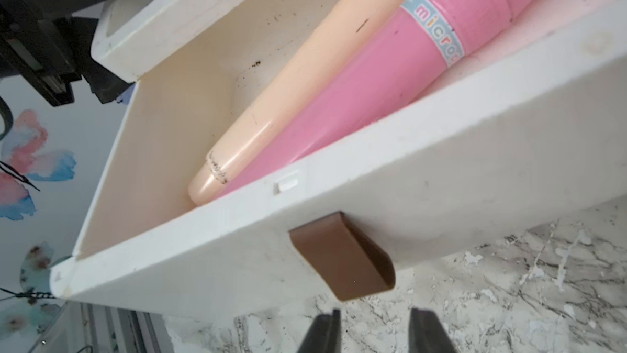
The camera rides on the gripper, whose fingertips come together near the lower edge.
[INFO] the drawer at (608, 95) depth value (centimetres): 7.9
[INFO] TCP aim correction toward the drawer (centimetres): 5.4 right / 6.0 up
